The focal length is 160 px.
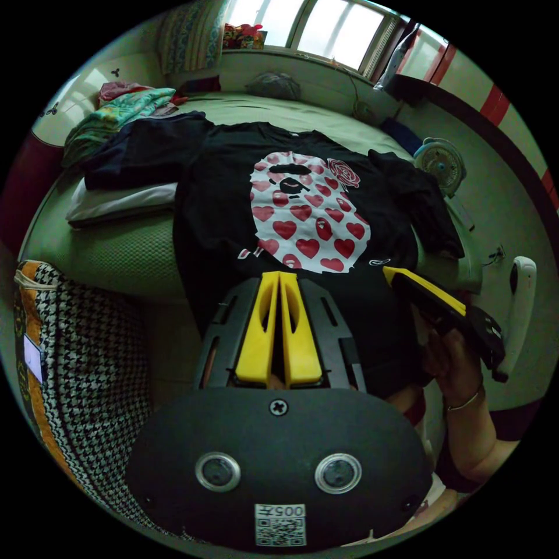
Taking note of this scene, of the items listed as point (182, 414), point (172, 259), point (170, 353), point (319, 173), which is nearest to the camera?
point (182, 414)

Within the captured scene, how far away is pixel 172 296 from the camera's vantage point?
252 millimetres

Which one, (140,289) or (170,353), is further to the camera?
(170,353)

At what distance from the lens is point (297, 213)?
0.892 feet

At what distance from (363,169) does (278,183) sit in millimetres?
283

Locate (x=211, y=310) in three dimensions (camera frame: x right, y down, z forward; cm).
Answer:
(-10.5, 4.0, 22.9)

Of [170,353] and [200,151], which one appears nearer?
[200,151]

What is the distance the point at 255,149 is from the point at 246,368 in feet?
1.446

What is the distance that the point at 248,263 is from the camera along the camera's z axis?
21.9cm

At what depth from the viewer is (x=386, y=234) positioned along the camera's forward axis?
295mm

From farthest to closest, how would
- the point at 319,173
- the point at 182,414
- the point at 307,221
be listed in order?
1. the point at 319,173
2. the point at 307,221
3. the point at 182,414

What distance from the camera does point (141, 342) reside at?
1.445 ft

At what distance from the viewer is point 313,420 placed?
0.043 metres

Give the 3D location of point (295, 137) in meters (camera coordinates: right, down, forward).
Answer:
(0.041, -0.442, 0.379)

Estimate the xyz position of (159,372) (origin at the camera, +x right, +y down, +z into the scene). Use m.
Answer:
(-0.475, 0.344, 0.475)

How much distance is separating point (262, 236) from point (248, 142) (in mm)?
296

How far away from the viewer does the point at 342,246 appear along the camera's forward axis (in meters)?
0.269

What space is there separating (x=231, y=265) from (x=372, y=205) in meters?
0.340

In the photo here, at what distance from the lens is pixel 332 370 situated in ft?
0.208

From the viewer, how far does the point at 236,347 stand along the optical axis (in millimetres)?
71

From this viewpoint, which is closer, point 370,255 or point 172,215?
point 172,215

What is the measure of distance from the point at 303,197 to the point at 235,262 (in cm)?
18.5

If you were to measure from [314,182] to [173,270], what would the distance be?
323mm
